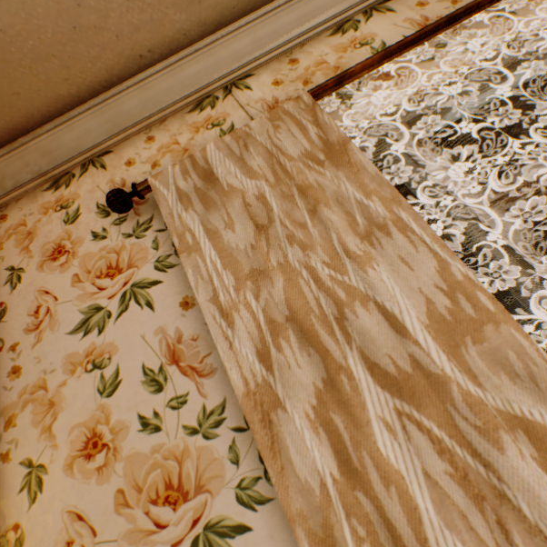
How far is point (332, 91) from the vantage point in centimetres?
120

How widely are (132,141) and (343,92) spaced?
1045mm

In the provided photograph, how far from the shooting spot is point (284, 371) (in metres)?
0.81

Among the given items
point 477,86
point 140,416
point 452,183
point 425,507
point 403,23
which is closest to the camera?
point 425,507

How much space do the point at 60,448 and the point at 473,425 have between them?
120cm

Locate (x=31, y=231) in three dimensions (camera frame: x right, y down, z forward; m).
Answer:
(-1.13, -0.20, 1.33)

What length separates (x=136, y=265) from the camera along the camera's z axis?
3.77ft

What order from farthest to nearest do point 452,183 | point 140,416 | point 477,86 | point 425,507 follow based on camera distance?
1. point 477,86
2. point 452,183
3. point 140,416
4. point 425,507

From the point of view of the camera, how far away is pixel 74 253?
1235 millimetres

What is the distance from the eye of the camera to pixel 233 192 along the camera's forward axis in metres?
1.05

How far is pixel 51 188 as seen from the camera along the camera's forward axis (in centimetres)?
142

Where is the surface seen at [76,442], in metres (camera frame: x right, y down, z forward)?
(-0.64, 0.54, 0.93)

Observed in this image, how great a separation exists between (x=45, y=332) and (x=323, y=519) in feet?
3.73

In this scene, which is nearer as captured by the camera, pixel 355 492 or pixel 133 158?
pixel 355 492

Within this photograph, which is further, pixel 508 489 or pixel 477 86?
pixel 477 86

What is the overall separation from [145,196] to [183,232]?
0.40m

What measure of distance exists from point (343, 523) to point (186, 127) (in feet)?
5.21

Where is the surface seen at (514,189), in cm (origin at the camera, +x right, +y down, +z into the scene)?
(86, -30, 105)

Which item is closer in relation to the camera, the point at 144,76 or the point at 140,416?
the point at 140,416

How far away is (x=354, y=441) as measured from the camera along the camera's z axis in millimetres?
713

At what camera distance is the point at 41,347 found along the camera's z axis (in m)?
1.09

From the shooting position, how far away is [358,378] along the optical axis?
29.7 inches

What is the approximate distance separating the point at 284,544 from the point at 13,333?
1217 millimetres
